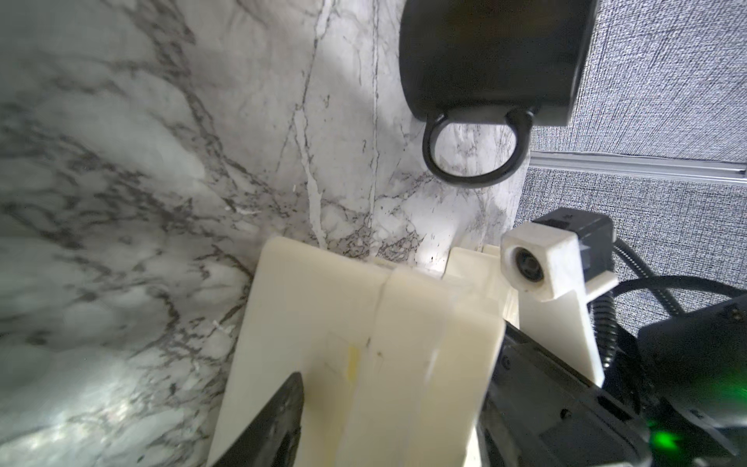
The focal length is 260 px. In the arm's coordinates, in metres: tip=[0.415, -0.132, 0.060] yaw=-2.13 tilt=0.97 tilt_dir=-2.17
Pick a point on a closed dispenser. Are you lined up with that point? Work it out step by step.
Closed dispenser: at (364, 343)
Going straight down, the gripper lands at: (286, 320)
Offset right in the picture ≈ -0.003 m
Offset up in the picture ≈ 0.022 m (as if seen from straight overhead; perspective puts the point's pixel below the landing spot)
Picture right, in the arm's axes = (cos(yaw), sin(yaw)) = (cos(-2.13), sin(-2.13)) = (-0.531, -0.848)
Picture up, in the arm's axes = (-sin(yaw), cos(yaw)) = (0.848, -0.531)
Move = offset right * picture right + offset up * picture up = -0.003 * (-0.531, -0.848) + 0.022 * (0.848, -0.531) = (0.020, -0.009) m
Target = tip + move = (0.415, -0.132) + (0.020, -0.009) = (0.435, -0.141) m
Length of the move = sqrt(0.020^2 + (-0.009)^2) = 0.022 m
Lined up (within 0.02 m)? 0.022 >= 0.02, so no
